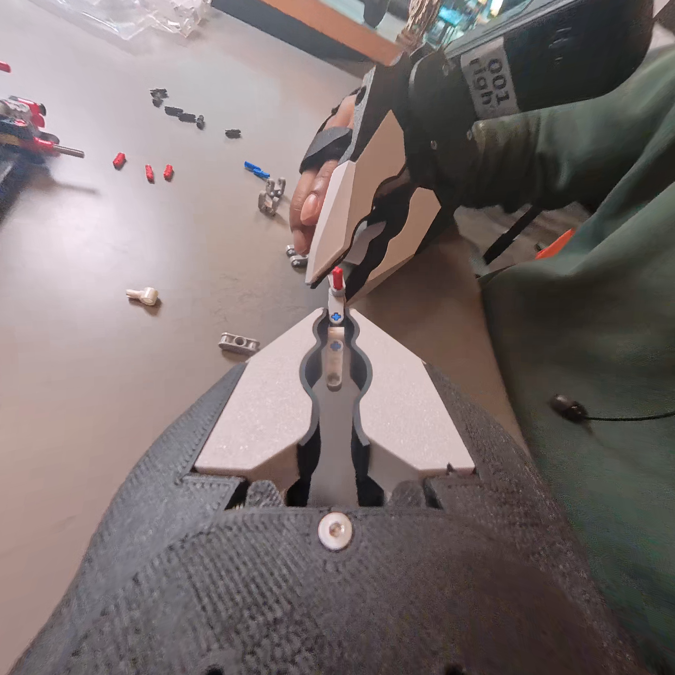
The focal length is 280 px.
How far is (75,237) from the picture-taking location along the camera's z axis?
0.178 metres

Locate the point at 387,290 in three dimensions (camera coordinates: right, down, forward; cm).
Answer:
(4.5, -4.2, 25.4)

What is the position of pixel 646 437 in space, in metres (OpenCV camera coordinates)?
(0.186, 0.060, 0.170)

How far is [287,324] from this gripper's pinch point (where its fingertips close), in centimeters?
5.9

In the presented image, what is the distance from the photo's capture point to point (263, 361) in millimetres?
97

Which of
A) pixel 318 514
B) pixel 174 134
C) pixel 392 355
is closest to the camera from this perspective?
pixel 318 514

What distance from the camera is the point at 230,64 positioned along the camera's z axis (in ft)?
1.237

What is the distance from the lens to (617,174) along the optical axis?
0.252 metres

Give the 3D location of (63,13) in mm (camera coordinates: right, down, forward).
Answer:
(-292, -346, 302)

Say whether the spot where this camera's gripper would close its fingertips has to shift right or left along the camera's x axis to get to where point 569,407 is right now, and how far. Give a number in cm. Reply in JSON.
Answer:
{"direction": "right", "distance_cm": 16.4}

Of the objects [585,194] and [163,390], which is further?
[585,194]

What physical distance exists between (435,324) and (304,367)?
188mm

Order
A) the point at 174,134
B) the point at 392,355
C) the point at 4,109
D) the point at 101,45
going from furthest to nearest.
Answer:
the point at 101,45, the point at 174,134, the point at 4,109, the point at 392,355

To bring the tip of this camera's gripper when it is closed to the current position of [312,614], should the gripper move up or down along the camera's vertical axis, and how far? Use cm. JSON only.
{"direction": "down", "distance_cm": 5.5}

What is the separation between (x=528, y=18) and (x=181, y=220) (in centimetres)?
23.0

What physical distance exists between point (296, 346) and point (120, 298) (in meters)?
0.133

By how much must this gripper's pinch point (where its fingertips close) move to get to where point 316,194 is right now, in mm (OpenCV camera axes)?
(-12, -67, 8)

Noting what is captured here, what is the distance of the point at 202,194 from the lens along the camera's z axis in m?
0.236

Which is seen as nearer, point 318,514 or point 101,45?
point 318,514

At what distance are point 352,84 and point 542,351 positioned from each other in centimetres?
55.9

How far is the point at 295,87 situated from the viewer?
0.413 meters

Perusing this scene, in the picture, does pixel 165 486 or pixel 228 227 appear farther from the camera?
pixel 228 227

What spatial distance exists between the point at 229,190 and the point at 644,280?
32.4 centimetres

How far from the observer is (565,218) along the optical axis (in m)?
2.668

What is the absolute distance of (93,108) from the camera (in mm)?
243

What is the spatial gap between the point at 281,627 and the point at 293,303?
185 millimetres

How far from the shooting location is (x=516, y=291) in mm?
271
